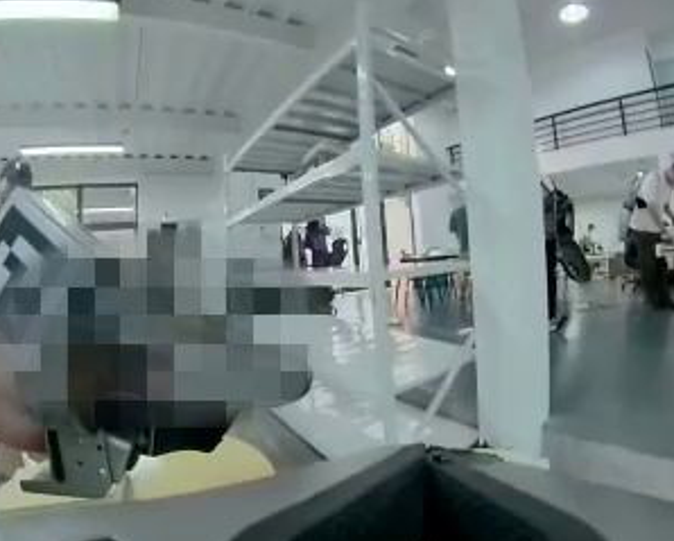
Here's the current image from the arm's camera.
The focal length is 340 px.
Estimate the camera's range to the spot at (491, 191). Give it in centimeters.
about 119.3 centimeters
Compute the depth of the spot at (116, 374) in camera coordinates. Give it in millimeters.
about 163 millimeters
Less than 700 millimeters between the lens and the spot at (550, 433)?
no
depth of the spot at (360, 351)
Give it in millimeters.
about 1697 millimeters
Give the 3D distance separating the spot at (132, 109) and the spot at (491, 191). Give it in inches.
about 158.1 inches
